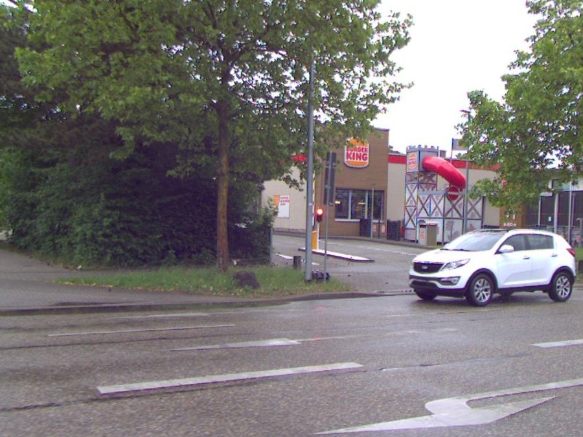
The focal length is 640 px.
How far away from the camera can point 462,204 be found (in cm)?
2981

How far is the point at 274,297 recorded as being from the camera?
15.2 meters

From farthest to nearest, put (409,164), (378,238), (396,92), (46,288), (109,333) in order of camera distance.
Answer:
(409,164)
(378,238)
(396,92)
(46,288)
(109,333)

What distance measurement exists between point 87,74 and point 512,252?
11.4m

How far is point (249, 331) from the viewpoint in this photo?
29.3 feet

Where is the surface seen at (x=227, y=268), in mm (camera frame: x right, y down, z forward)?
(-1596, 1208, 15752)

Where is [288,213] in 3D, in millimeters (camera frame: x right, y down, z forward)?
(-233, -285, 43355)

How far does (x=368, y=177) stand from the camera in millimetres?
40252

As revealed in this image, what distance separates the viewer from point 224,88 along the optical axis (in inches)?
602

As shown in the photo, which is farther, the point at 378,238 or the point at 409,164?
the point at 409,164

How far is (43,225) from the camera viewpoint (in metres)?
23.2

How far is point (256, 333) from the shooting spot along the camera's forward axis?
28.5 feet

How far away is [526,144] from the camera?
1014 inches

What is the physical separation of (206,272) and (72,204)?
22.9 feet

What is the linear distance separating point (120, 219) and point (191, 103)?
17.9 feet

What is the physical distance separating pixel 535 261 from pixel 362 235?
66.5ft

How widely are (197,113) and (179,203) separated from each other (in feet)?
11.3

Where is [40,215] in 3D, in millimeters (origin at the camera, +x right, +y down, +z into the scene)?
(-9667, -126, 24283)

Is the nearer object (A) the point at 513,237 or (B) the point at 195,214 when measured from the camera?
(A) the point at 513,237

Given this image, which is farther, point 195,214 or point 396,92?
point 195,214

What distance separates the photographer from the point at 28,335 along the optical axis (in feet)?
27.7

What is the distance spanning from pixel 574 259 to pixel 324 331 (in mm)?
8934

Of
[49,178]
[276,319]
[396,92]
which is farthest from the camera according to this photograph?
[49,178]
